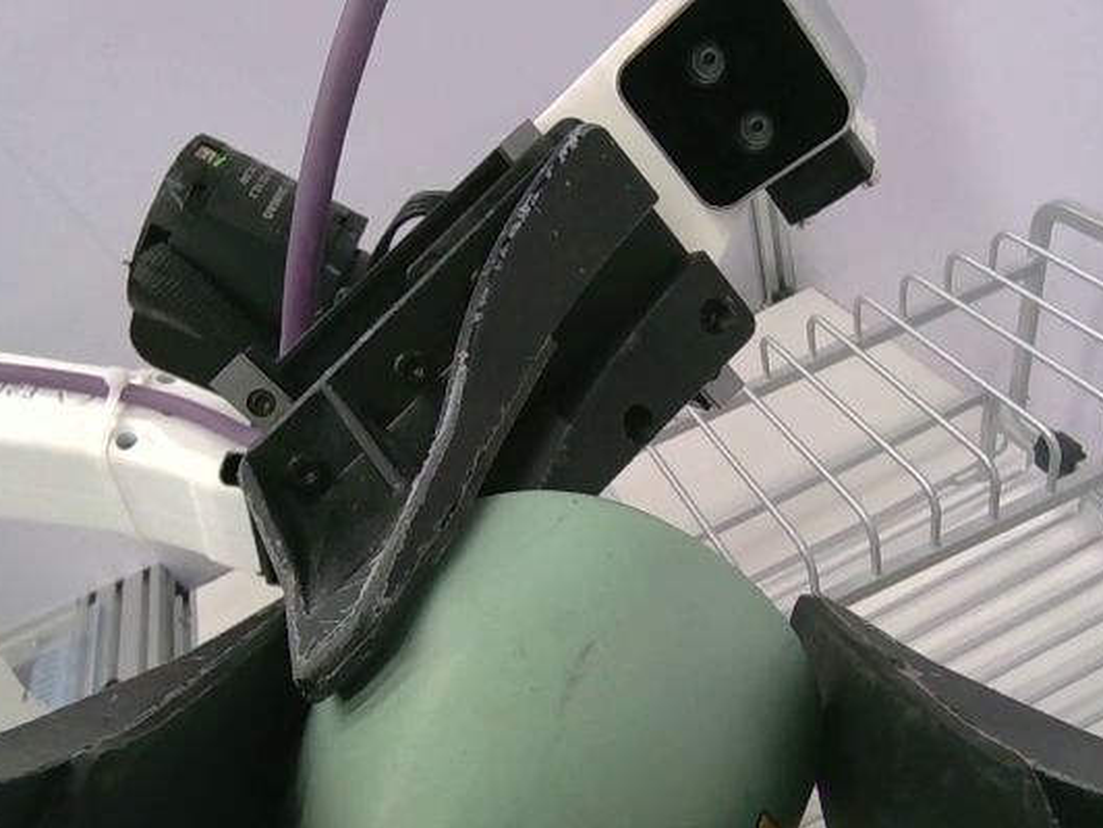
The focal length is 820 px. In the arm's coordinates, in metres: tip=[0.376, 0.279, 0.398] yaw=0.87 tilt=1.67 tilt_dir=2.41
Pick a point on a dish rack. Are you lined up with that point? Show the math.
Dish rack: pixel (1012, 523)
Spot straight below the gripper: (562, 615)
Gap right in the image ≈ 0.162 m
Gap up in the image ≈ 0.162 m
Image right, in the arm's axes = (cos(yaw), sin(yaw)) = (cos(0.87), sin(0.87)) = (0.645, 0.764)
Image up, in the arm's axes = (-sin(yaw), cos(yaw)) = (-0.764, 0.645)
Move = gap right * image right + gap up * image up = 0.162 * (0.645, 0.764) + 0.162 * (-0.764, 0.645) = (-0.019, 0.228) m
Goal = tip + move = (0.376, 0.279) + (-0.019, 0.228) = (0.357, 0.507) m
Length of the move = sqrt((-0.019)^2 + 0.228^2) = 0.229 m
Lined up (within 0.02 m)? 0.229 >= 0.02, so no
